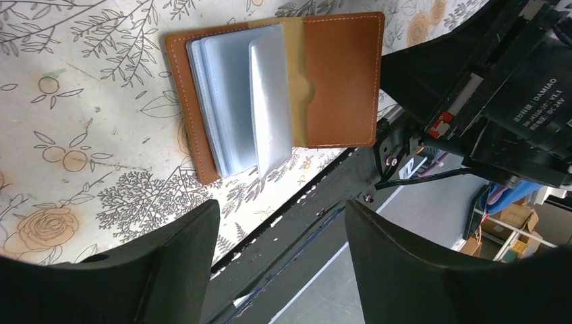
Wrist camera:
Operator: How much distance lies between the surface at (255, 205) and the surface at (128, 255), point to point?
A: 187 mm
B: 291 mm
Robot: A
Operator: How far is it from the surface at (235, 105) over to the surface at (108, 19)?
A: 45 mm
B: 83 mm
Robot: B
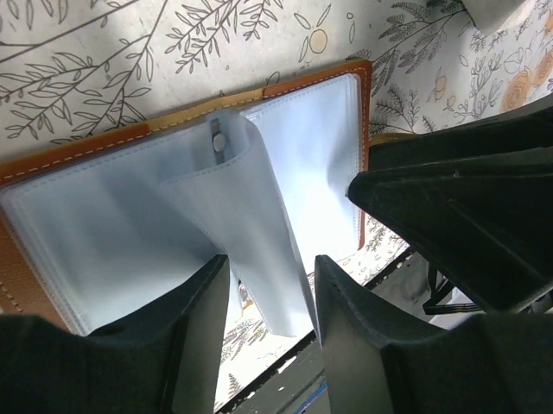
Operator: How much distance lies between the surface at (225, 213) and the surface at (258, 331), point to point?
A: 42 mm
B: 62 mm
C: 92 mm
Robot: C
Operator: How far is it from the surface at (9, 34) over to the surface at (5, 19)?
Robot: 3 mm
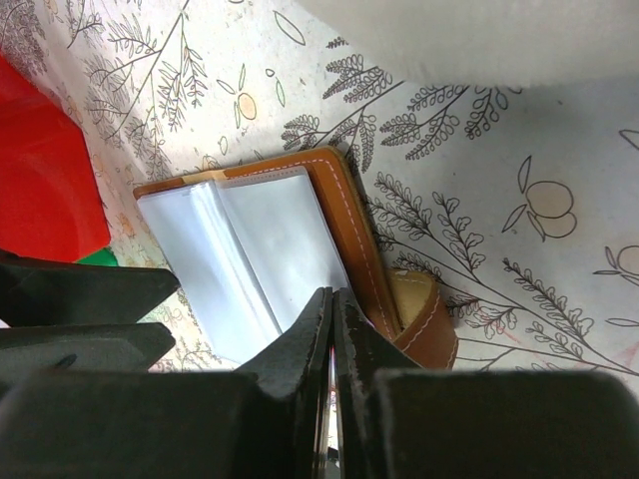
Operator: How much distance lies between the surface at (461, 347) and the surface at (445, 314), point to point?
Robot: 15 mm
Operator: How far is it from the surface at (291, 340) over to the surface at (441, 291)?
A: 104 mm
B: 51 mm
Robot: B
